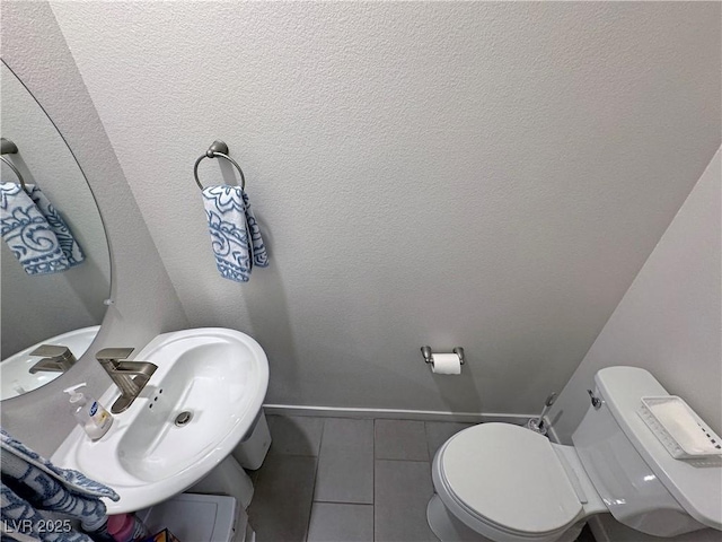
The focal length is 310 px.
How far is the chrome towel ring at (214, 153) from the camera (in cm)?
81.8
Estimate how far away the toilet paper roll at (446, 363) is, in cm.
123.4
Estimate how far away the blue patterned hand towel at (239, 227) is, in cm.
88.9
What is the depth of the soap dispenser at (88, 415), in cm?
79.0
